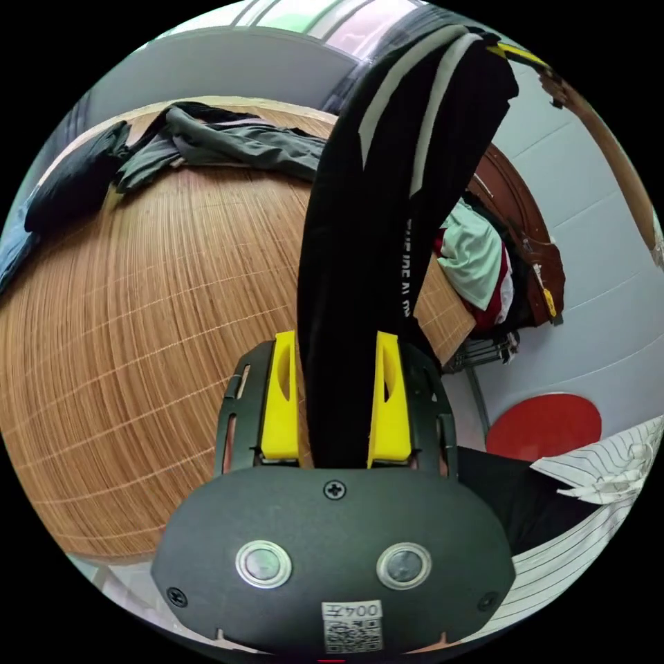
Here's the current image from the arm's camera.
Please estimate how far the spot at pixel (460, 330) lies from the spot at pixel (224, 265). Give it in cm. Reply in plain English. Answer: They're about 53.3cm apart.
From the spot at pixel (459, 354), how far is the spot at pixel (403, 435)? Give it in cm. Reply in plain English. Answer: I'd say 136.1cm.
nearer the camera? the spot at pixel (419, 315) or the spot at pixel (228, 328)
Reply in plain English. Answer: Pretty sure it's the spot at pixel (228, 328).
